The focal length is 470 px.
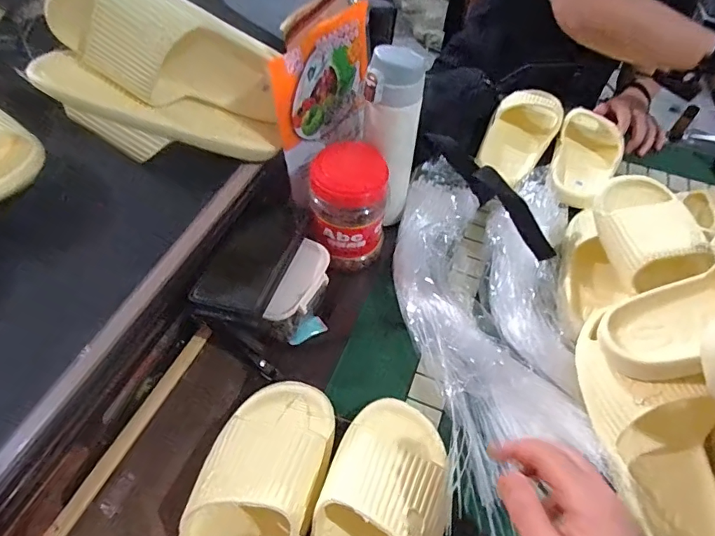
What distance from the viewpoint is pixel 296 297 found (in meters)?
0.48

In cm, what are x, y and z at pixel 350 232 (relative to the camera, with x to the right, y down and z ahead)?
(-0.8, -4.1, 54.7)

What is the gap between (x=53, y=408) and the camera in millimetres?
374

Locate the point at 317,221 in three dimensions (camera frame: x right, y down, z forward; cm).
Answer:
(-4.6, -5.4, 54.8)

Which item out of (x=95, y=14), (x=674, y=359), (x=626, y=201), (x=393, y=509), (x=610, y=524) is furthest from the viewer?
(x=626, y=201)

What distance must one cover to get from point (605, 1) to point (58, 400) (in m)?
0.86

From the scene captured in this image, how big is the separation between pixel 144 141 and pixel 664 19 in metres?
0.74

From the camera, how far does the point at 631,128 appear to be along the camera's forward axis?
76.5 cm

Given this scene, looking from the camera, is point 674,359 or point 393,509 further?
point 674,359

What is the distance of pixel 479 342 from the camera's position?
49.9 centimetres

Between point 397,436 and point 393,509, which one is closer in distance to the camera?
point 393,509

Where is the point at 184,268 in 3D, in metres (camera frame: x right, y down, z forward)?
(-0.175, 0.001, 0.480)

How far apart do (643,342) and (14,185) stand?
0.61 metres

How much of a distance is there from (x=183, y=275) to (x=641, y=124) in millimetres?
752

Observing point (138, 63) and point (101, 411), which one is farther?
point (138, 63)

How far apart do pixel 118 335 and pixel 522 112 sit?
2.114 ft

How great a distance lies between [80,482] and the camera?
0.42 metres

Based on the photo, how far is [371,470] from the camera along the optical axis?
1.273ft

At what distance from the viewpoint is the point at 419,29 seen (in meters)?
2.23

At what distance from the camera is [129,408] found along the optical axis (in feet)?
1.52

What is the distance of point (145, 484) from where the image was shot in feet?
1.43

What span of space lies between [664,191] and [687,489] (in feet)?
1.05

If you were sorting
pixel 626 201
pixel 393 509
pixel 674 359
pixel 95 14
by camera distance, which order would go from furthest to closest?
1. pixel 626 201
2. pixel 95 14
3. pixel 674 359
4. pixel 393 509
